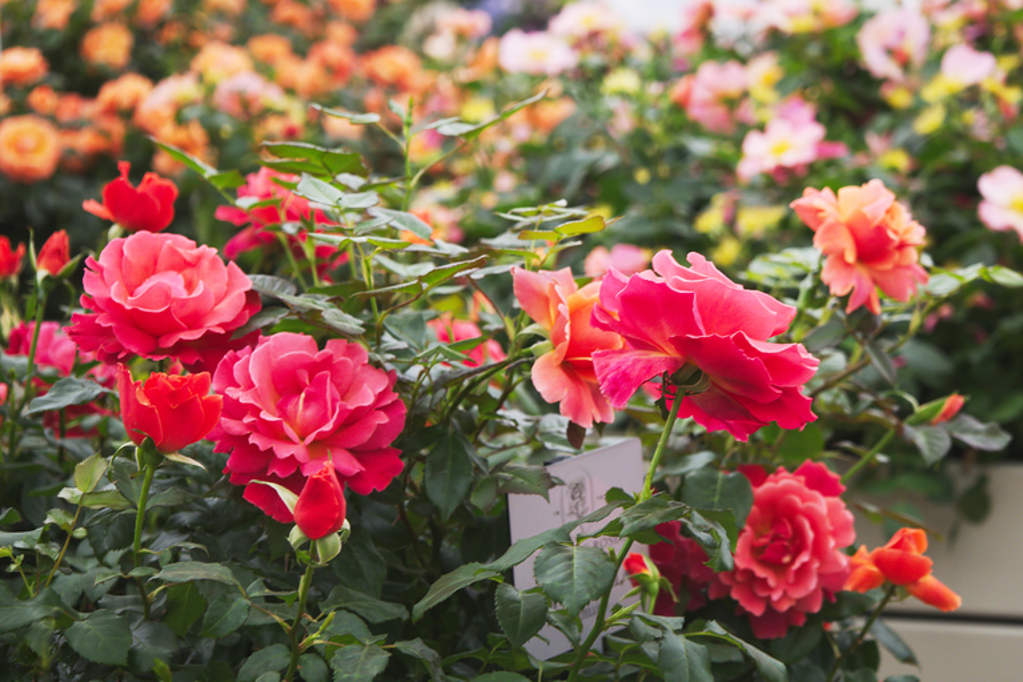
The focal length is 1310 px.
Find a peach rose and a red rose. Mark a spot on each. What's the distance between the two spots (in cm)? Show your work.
Peach rose: at (865, 243), depth ≈ 69.0 cm
Red rose: at (163, 301), depth ≈ 60.6 cm
Difference in the image plane ≈ 34.9 cm
Depth difference = 69.0 - 60.6 = 8.4 cm
Straight-line distance = √(difference in the image plane² + depth difference²) = √(34.9² + 8.4²) = 35.9 cm
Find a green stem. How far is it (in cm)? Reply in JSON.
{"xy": [139, 529], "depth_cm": 58.2}
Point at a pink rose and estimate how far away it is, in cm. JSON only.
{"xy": [705, 344], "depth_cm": 53.5}
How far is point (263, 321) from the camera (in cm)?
62.5
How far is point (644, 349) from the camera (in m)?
0.557
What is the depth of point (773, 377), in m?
0.545
